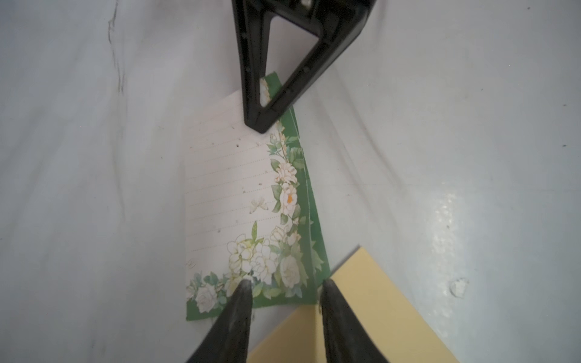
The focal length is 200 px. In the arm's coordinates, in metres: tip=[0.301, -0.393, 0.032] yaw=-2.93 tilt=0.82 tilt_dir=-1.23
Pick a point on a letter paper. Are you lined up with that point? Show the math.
Letter paper: pixel (233, 204)
Spot straight below the gripper: (292, 286)
Gap right in the image ~ -0.039 m
Gap up in the image ~ 0.044 m
Image right, in the arm's axes = (cos(yaw), sin(yaw)) = (cos(-2.93), sin(-2.93)) = (-0.978, -0.210)
Image up, in the arm's axes = (-sin(yaw), cos(yaw)) = (0.210, -0.978)
Move = gap right * image right + gap up * image up = -0.039 * (-0.978, -0.210) + 0.044 * (0.210, -0.978) = (0.047, -0.035) m
Target = tip + move = (0.301, -0.393) + (0.047, -0.035) = (0.348, -0.428) m
Distance to move = sqrt(0.047**2 + (-0.035)**2) = 0.059 m
Lined up (within 0.02 m)? 0.059 >= 0.02, so no
